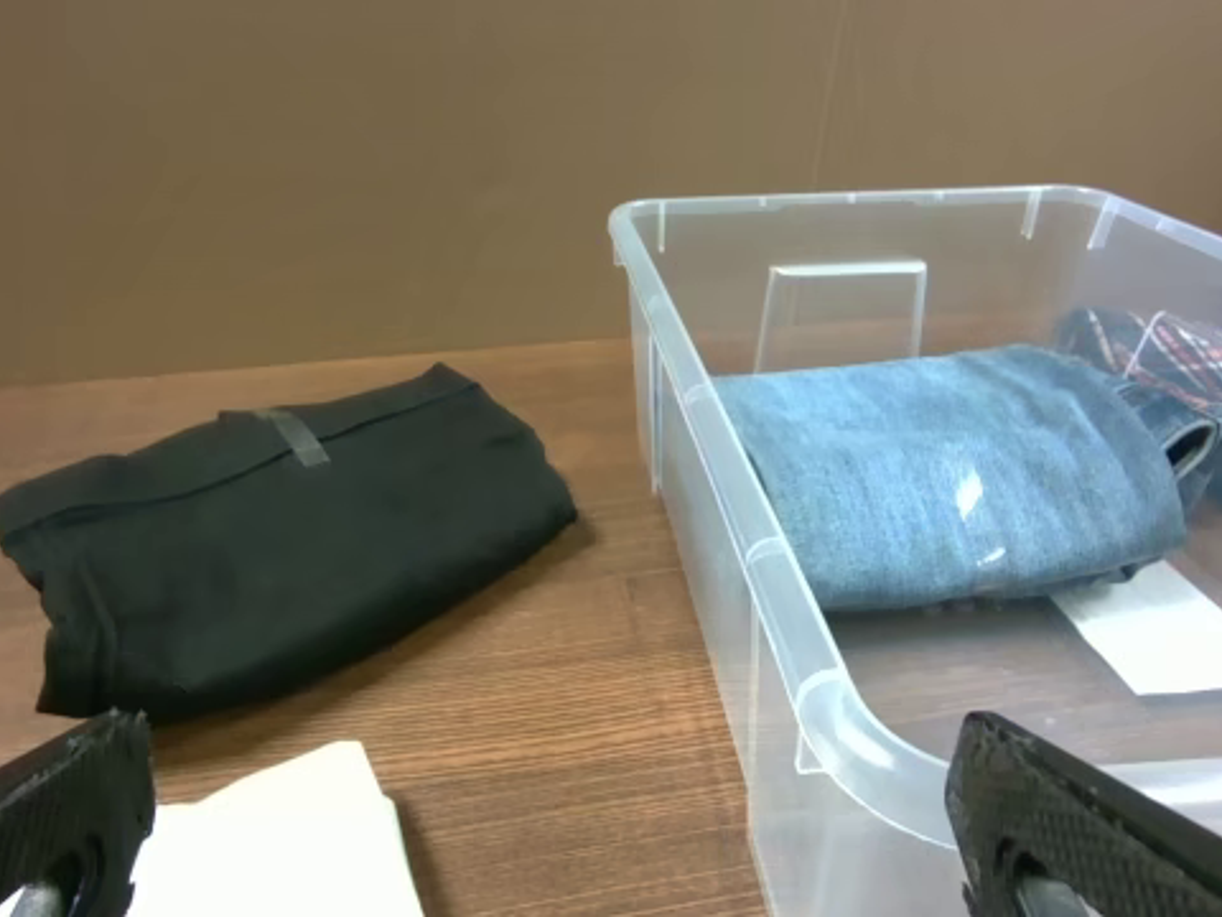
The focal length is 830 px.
Q1. How long is the black garment at (230, 559) in reality? Answer in a sentence.
A1. Measured along its longest side, the black garment at (230, 559) is about 222 mm.

Q2. From the denim at (989, 472), how far is the container at (795, 281)? Answer in a sentence.
A2. A straight line from the denim at (989, 472) to the container at (795, 281) would be 168 mm long.

Q3. Find which of the black garment at (230, 559) and the container at (795, 281) lies farther from the camera. Answer in a sentence.
A3. Out of the black garment at (230, 559) and the container at (795, 281), the one further from the camera is the container.

Q4. Tell me the distance from the camera to the denim at (989, 472). Tell me briefly.
A4. The camera depth at the denim at (989, 472) is 345 mm.

